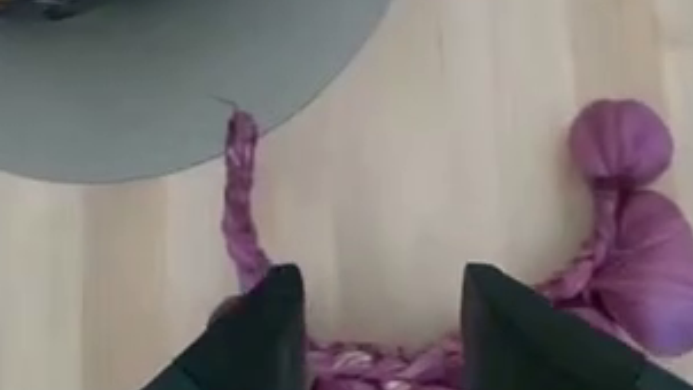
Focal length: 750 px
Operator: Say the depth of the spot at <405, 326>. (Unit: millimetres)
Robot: ~401 mm
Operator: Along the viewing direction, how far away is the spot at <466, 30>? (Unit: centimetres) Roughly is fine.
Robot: ~43 cm
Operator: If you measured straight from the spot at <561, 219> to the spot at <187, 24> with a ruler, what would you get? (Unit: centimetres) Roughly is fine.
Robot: ~24 cm
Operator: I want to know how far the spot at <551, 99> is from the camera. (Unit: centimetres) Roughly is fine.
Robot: ~42 cm
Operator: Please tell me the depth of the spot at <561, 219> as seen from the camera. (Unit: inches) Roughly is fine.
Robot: ~16 in
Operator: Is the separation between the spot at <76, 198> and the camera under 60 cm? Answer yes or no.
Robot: yes
